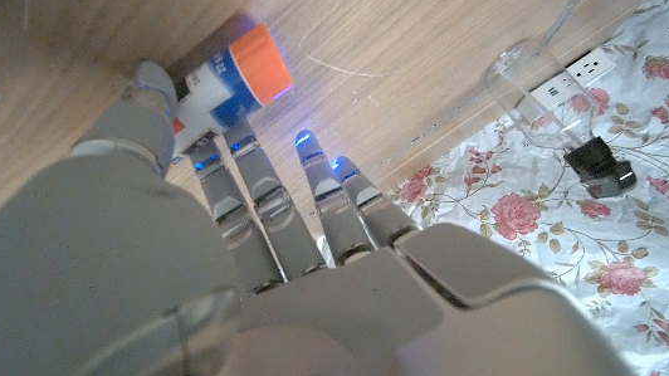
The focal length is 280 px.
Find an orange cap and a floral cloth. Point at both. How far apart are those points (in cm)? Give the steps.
Orange cap: at (255, 53), depth ≈ 11.3 cm
Floral cloth: at (621, 248), depth ≈ 48.5 cm
Gap in the image plane ≈ 58.0 cm
Depth gap = 48.5 − 11.3 = 37.2 cm
Total distance = √(gap in the image plane² + depth gap²) = √(58.0² + 37.2²) = 68.9 cm
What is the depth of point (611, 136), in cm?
54.0
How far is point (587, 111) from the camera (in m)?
0.28
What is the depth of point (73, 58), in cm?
10.4
